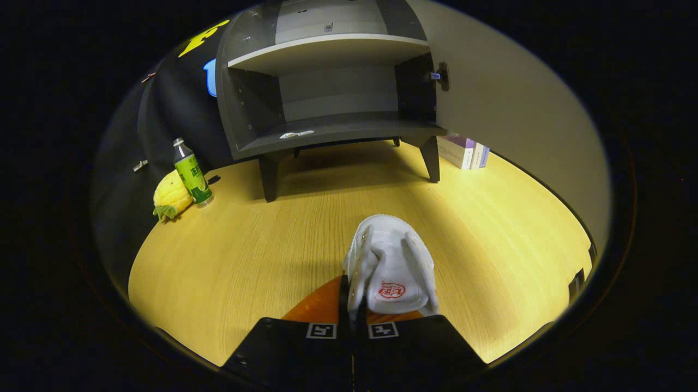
Check if the spot at pixel column 451, row 273 is closer to camera than the grey shoe cabinet near column 327, row 87. Write 1 for yes and 0 for no.
1
Is the spot at pixel column 315, row 202 nearer to the point the photo was taken from than the spot at pixel column 363, row 73? Write 1 for yes and 0 for no.
1
Report the depth value at the spot at pixel column 419, row 144. Roughly is fine.
The spot at pixel column 419, row 144 sits about 319 mm away.
please estimate depth for the spot at pixel column 377, row 121
Roughly is fine.
Maybe 317 mm.
